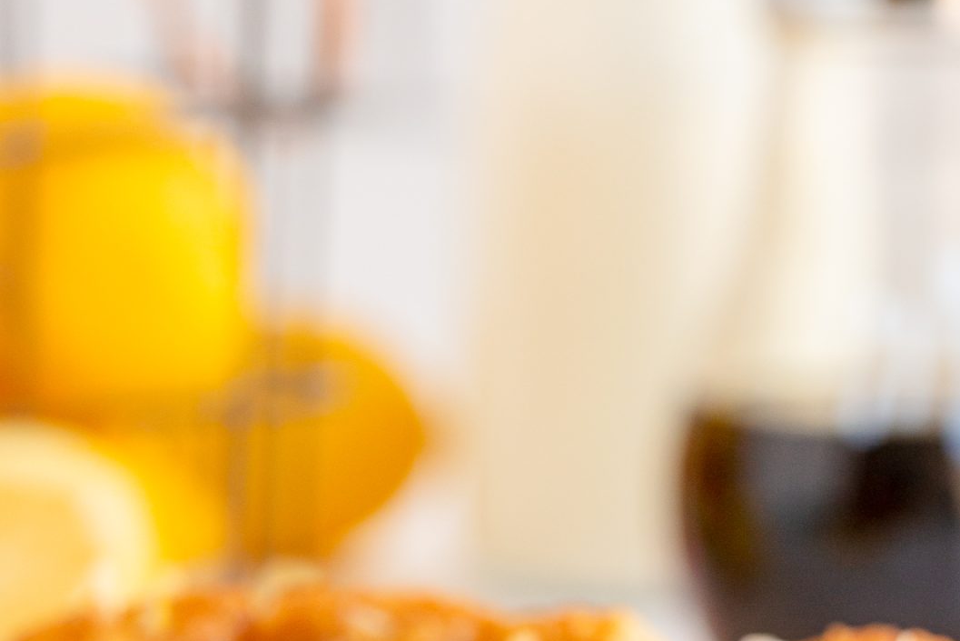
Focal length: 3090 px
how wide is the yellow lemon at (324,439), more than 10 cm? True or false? false
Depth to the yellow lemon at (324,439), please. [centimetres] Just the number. 79.8
